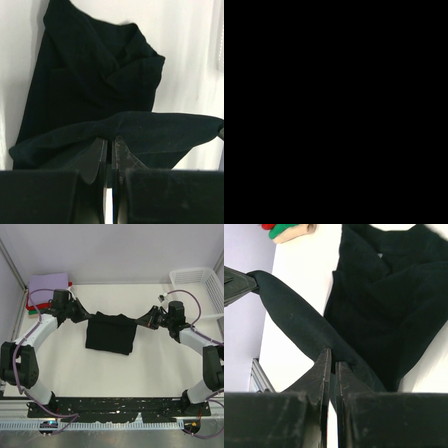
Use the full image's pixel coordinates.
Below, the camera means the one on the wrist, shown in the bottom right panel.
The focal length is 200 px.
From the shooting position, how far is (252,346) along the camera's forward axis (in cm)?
83.6

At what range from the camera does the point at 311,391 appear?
8.2 cm

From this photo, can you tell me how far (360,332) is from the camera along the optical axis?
12.66 inches

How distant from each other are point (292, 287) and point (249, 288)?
27.1 centimetres

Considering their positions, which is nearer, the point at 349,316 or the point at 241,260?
the point at 349,316

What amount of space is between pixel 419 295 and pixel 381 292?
59mm

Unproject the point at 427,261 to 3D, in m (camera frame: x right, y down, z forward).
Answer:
(0.108, -0.087, 0.234)

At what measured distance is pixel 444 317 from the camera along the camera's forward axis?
217 mm

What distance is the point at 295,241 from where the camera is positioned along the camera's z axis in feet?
1.827

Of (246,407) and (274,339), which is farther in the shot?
(274,339)

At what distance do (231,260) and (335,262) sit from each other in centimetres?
47.8

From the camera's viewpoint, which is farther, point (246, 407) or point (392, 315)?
point (392, 315)

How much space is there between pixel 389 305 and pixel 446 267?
0.271 ft

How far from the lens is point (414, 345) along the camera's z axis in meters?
0.244

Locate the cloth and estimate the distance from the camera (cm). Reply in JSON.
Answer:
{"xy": [401, 294], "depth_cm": 25.9}

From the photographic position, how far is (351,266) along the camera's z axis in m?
0.338

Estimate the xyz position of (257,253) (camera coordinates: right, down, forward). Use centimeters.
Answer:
(-28.3, -29.9, 72.7)

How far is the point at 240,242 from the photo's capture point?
68.9 cm
